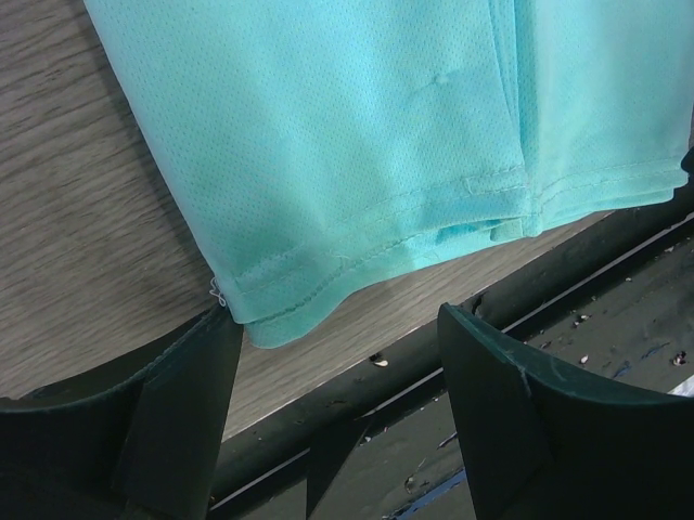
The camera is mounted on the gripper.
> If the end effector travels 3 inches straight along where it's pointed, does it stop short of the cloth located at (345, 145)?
No.
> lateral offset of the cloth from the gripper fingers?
Right 0.1 inches.
